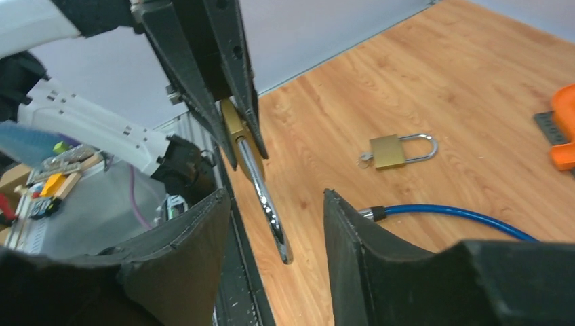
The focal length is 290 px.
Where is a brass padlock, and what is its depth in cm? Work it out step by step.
Location: (386, 156)
Edges: (361, 156), (437, 143)
Span in the image = √((437 − 361)² + (156 − 143)²) = 77 px
Physical span ≈ 13.2 cm
Depth = focal length × physical span ÷ span in the image = 290 × 13.2 ÷ 77 = 49.7 cm
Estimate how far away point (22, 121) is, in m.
0.399
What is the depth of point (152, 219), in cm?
61.6
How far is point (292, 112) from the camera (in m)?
0.678
